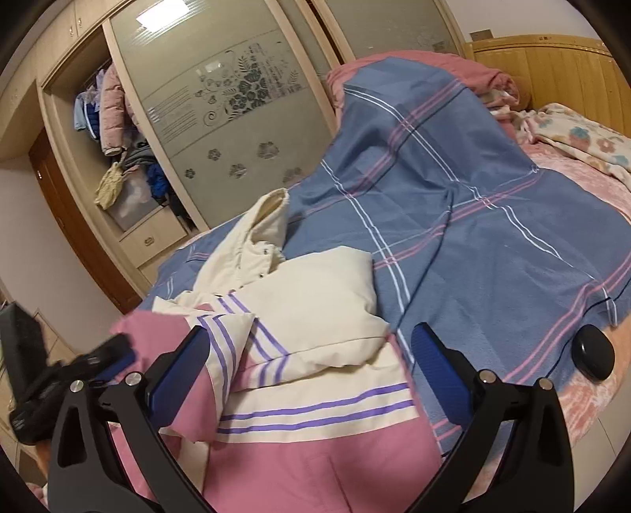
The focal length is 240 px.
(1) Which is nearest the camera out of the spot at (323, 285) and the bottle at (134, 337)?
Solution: not in the image
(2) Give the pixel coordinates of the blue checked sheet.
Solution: (453, 220)
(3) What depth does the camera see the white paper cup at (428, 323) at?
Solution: no white paper cup in view
